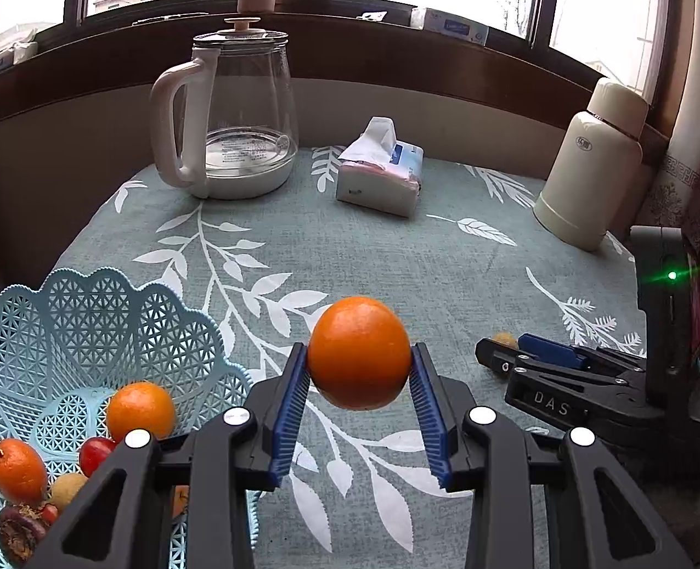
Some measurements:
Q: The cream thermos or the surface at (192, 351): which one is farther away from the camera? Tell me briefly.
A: The cream thermos is farther.
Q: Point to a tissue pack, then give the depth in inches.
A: (382, 174), 14.2 inches
